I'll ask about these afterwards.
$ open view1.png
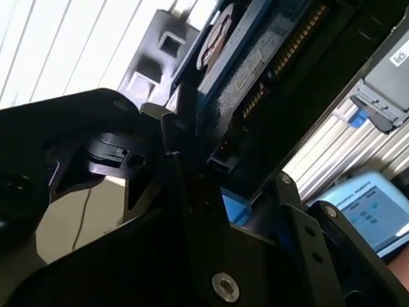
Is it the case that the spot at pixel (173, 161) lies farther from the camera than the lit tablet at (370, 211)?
no
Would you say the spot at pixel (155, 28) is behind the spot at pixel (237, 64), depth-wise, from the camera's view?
yes
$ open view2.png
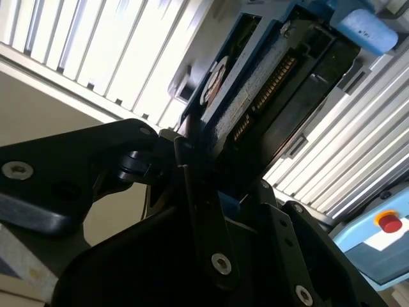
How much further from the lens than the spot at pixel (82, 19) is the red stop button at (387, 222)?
around 9.4 centimetres
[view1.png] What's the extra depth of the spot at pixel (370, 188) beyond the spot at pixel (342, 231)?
around 48.3 centimetres
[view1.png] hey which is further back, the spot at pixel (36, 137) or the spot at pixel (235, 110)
the spot at pixel (235, 110)
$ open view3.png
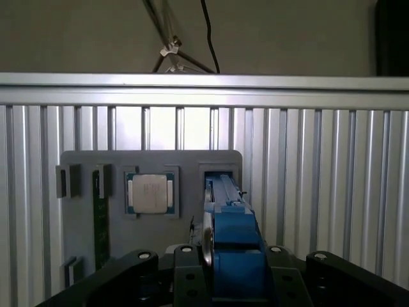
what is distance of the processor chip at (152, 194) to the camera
around 27.2 centimetres
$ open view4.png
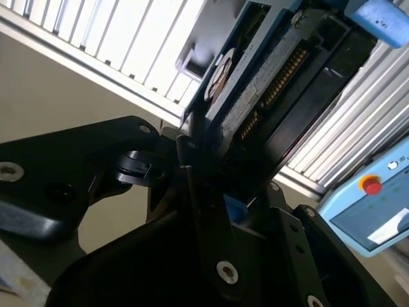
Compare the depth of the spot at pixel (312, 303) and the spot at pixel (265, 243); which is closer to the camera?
the spot at pixel (312, 303)
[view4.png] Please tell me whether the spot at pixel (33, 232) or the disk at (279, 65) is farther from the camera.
the disk at (279, 65)
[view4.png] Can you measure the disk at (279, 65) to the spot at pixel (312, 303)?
around 8.4 centimetres
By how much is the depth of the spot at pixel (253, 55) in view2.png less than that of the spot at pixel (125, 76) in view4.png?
30.1 centimetres
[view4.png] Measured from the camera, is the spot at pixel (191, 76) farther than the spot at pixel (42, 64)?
no
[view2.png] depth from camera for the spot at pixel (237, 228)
around 9.4 centimetres
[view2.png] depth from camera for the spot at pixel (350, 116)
around 35.5 centimetres
